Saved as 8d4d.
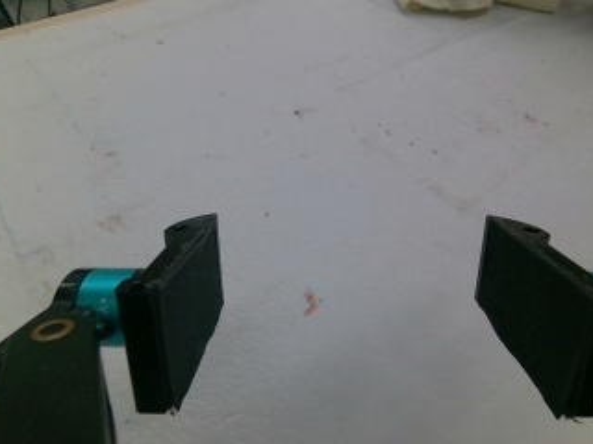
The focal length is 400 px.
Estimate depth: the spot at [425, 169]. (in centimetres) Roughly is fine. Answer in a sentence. The spot at [425, 169] sits about 22 centimetres away.
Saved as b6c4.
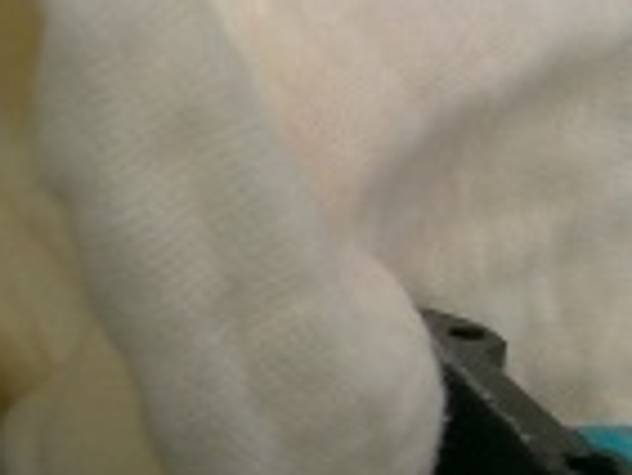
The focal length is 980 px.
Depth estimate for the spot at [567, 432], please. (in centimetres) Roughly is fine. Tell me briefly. About 8 centimetres.
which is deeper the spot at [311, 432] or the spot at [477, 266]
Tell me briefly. the spot at [477, 266]
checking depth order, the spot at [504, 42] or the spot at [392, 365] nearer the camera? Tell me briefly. Looks like the spot at [392, 365].
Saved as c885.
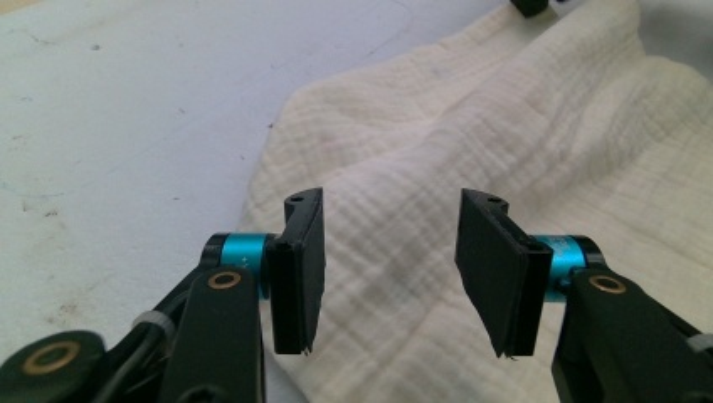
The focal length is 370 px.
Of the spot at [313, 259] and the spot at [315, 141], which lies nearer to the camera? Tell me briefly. The spot at [313, 259], I think.
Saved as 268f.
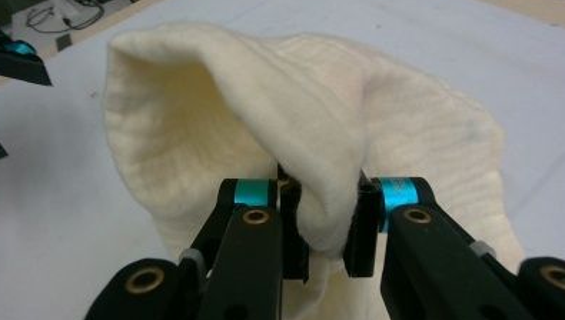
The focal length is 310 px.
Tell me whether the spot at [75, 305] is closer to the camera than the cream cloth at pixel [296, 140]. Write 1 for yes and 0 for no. 0
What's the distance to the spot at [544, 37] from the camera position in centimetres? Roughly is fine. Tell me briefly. Roughly 26 centimetres from the viewpoint.
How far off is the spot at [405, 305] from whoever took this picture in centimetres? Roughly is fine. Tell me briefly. Estimated at 6 centimetres.
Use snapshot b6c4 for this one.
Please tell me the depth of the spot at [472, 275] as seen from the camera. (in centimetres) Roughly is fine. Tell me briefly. About 13 centimetres.
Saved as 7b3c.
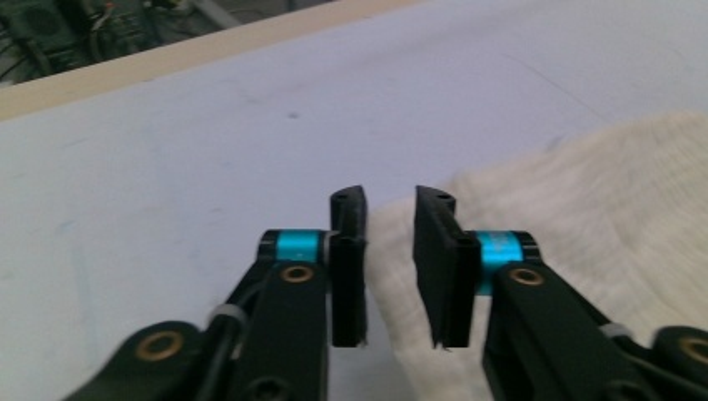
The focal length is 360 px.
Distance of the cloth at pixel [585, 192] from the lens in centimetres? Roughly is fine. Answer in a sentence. I'd estimate 22 centimetres.
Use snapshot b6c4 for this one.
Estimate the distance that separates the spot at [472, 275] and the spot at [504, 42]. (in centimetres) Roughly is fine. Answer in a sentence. It comes to 3 centimetres.
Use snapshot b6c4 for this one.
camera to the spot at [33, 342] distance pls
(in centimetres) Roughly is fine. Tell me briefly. 11 centimetres.
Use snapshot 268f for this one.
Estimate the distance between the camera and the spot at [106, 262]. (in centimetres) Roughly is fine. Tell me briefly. About 21 centimetres.
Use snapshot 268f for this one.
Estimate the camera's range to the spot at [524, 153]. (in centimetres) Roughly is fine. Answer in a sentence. I'd estimate 20 centimetres.
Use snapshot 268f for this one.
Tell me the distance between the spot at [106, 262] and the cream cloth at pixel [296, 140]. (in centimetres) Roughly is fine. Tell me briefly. Around 19 centimetres, point to point.
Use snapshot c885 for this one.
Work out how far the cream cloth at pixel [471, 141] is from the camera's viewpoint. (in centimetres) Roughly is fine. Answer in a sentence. Its depth is about 18 centimetres.
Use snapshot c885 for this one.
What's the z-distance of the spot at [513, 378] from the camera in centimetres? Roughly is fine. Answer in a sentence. It's roughly 14 centimetres from the lens.
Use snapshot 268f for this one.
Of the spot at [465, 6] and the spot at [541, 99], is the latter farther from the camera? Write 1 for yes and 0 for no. 0
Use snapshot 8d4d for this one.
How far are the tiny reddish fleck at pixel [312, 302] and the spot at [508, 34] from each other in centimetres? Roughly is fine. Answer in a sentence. I get 31 centimetres.
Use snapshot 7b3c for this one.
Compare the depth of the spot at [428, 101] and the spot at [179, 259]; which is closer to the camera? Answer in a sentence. The spot at [179, 259] is in front.
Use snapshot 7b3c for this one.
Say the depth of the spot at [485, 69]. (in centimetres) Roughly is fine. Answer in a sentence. It's about 30 centimetres away.
